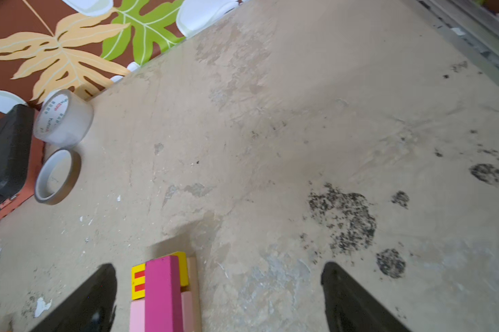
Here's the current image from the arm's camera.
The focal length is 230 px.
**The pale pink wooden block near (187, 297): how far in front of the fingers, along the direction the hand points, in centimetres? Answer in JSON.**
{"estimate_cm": 6.6}

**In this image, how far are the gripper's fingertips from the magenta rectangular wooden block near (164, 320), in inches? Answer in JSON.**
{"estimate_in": 5.1}

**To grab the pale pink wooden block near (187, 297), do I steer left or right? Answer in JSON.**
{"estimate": "left"}

